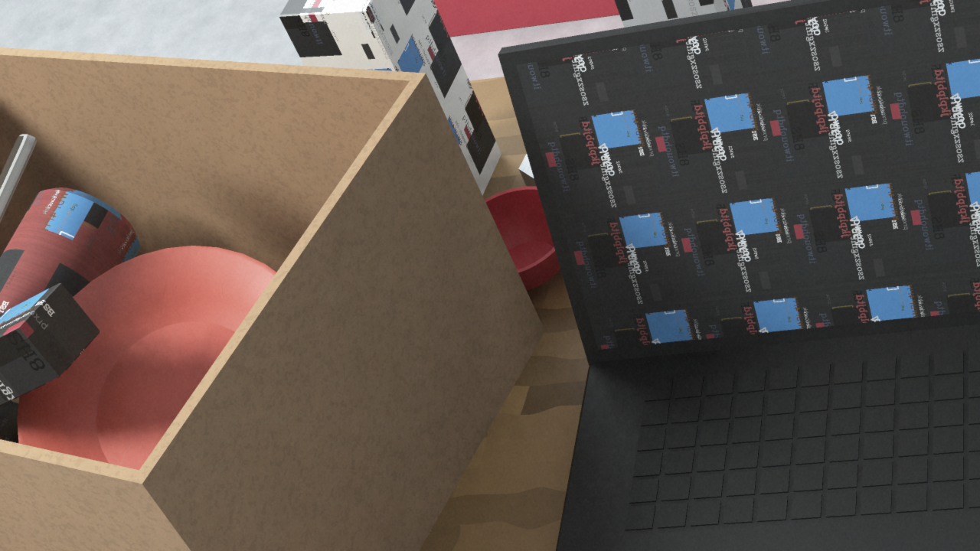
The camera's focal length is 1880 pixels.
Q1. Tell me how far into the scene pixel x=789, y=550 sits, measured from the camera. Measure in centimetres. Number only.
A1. 100.9

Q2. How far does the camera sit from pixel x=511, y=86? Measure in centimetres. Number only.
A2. 107.5

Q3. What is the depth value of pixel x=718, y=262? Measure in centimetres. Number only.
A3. 109.8

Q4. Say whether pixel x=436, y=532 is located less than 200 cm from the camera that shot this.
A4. yes

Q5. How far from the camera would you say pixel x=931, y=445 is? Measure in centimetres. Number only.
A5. 102.6

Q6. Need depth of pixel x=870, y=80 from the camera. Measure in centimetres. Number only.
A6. 101.6

